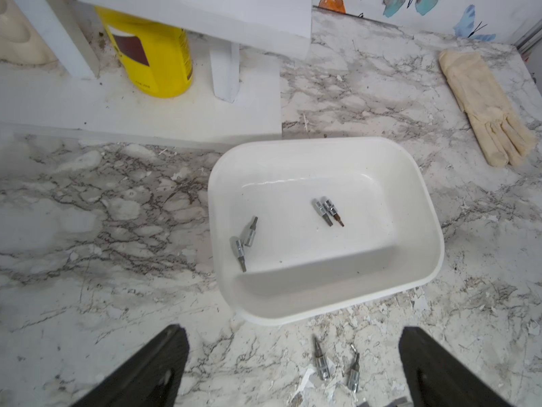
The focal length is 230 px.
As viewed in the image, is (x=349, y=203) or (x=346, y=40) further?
(x=346, y=40)

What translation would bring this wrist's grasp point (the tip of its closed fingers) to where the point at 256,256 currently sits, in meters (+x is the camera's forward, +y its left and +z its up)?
(0.169, 0.024, -0.006)

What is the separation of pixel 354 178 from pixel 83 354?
0.340m

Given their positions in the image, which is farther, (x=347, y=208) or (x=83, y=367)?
(x=347, y=208)

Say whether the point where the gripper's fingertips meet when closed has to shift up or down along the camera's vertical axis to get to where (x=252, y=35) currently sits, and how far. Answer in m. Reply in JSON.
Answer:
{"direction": "up", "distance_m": 0.158}

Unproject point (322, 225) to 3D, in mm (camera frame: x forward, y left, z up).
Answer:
(286, -68, -27)

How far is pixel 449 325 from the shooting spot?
0.895 feet

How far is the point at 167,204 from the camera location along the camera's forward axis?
0.270 metres

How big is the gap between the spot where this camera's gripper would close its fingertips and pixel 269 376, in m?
0.178

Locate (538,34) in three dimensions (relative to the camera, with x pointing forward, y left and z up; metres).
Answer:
(0.477, -0.621, 0.369)

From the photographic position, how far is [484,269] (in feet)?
1.002

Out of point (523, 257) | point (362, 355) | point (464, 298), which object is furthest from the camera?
point (523, 257)

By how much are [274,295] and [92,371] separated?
172 mm

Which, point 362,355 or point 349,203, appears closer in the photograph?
point 362,355

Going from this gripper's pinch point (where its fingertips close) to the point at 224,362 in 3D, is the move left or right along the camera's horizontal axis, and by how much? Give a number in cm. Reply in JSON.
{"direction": "left", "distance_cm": 5.5}

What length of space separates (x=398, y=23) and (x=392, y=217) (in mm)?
418

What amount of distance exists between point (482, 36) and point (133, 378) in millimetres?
791

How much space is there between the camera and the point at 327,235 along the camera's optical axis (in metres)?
0.284

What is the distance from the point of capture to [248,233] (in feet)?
0.878

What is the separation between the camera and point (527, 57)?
0.509m

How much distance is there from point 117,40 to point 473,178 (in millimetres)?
510

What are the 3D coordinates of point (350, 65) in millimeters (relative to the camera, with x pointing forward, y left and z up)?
(389, -139, 224)

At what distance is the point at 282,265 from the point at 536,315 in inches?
15.23

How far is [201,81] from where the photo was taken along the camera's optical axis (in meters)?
0.309

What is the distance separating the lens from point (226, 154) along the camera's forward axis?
22.8cm

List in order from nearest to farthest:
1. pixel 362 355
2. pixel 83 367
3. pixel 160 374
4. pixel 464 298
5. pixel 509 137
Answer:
pixel 160 374
pixel 83 367
pixel 362 355
pixel 464 298
pixel 509 137

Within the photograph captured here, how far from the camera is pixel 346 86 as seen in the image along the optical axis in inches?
14.68
